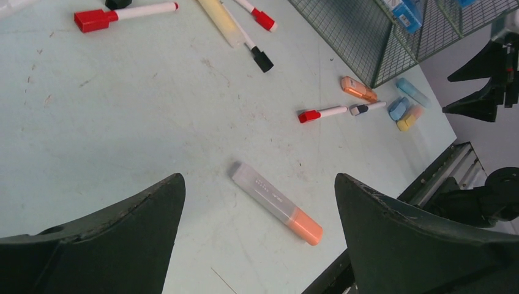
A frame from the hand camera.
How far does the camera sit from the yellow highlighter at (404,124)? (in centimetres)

49 cm

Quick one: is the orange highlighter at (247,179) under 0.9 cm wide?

no

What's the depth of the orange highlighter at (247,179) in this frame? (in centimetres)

26 cm

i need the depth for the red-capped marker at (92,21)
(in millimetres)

228 mm

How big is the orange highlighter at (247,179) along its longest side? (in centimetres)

12 cm

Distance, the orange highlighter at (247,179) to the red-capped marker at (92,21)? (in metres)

0.20 m

